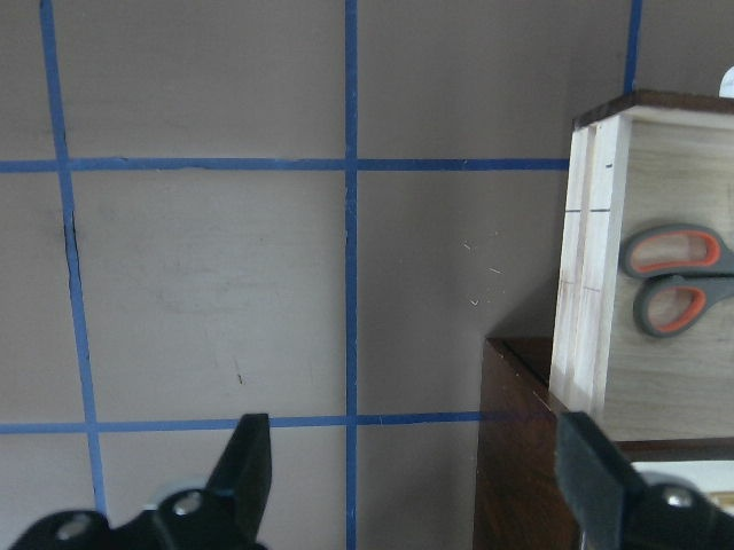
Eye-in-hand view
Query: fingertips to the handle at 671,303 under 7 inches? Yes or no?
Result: No
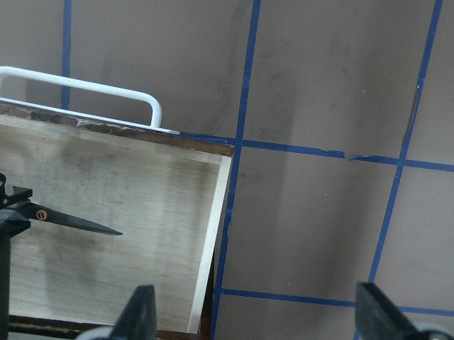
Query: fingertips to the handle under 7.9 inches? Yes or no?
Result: No
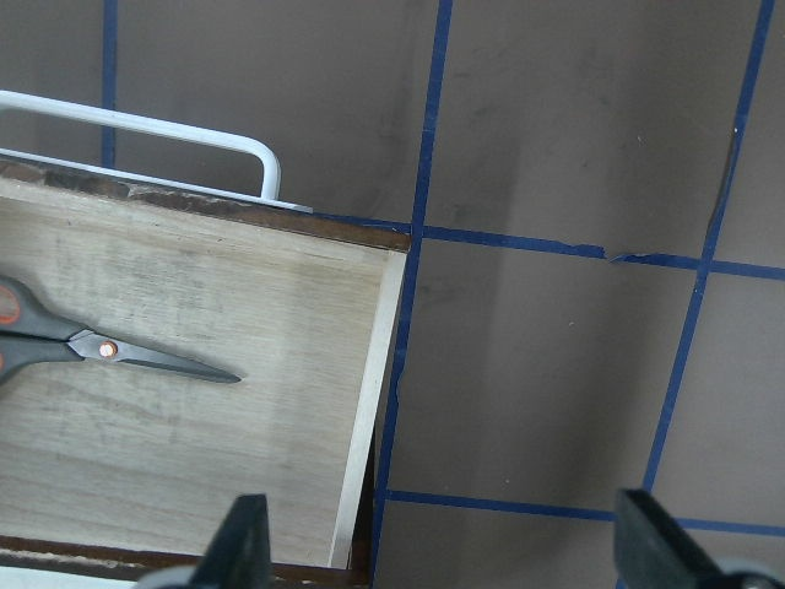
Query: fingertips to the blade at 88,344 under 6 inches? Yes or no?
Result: No
